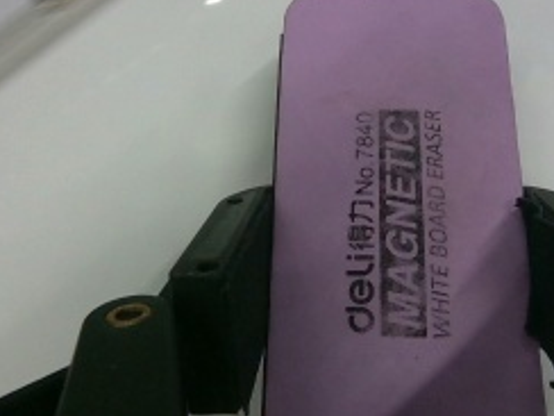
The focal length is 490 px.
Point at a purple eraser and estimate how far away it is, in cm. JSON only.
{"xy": [405, 394], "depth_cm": 7.9}
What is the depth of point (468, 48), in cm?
9.7
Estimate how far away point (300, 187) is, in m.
0.090
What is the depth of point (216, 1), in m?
0.151
